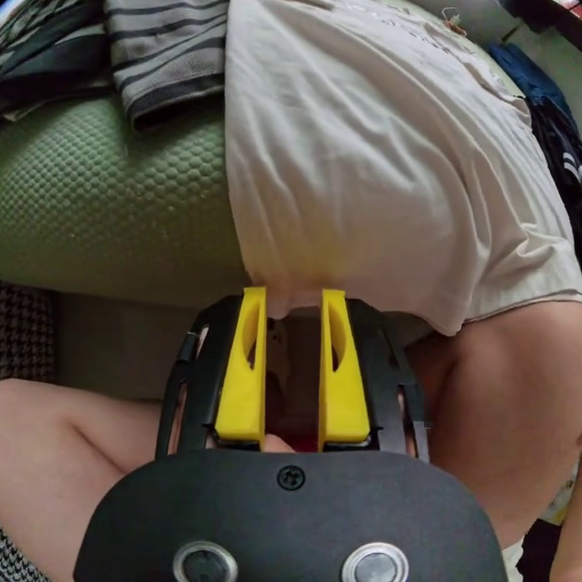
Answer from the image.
1. From this vantage point, how far off is point <118, 142>?
(A) 4.2 inches
(B) 2.9 inches
(C) 2.0 inches
(A)
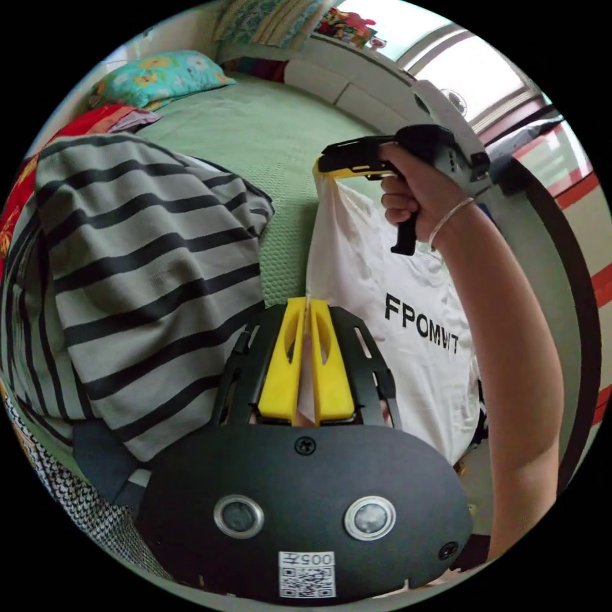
2. From this vantage point, how far off is point <264, 259>?
(A) 3.6 inches
(B) 7.9 inches
(C) 0.8 inches
(D) 1.7 inches
(B)
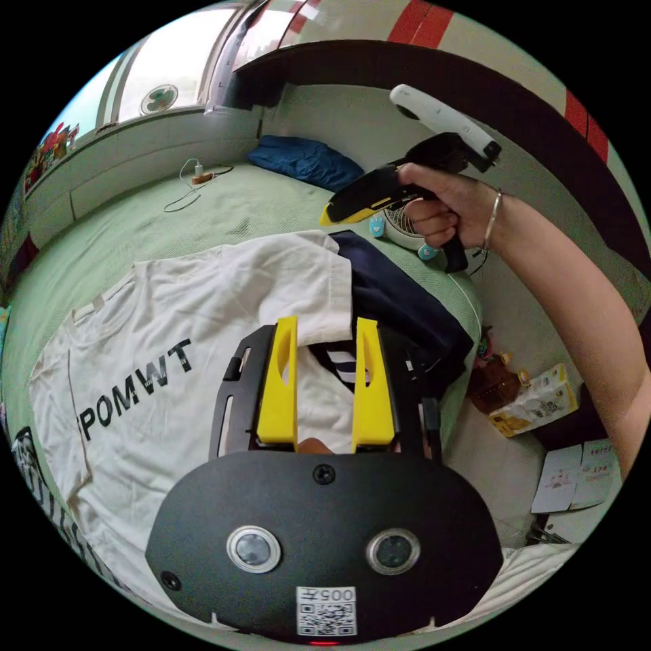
3. From this vantage point, how far off is point <200, 203>?
(A) 18.9 inches
(B) 34.4 inches
(A)
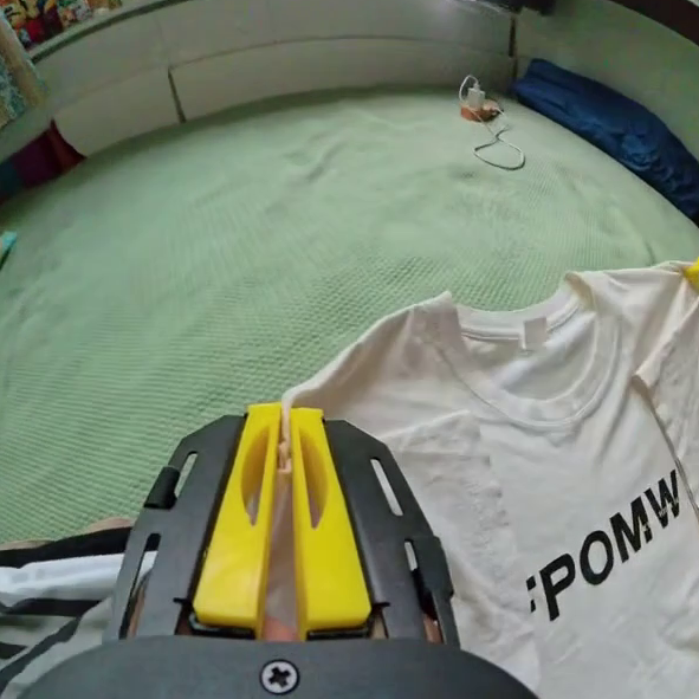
4. From this vantage point, how far off is point <314, 347>?
(A) 52.8 inches
(B) 5.8 inches
(C) 12.1 inches
(D) 25.3 inches
(C)
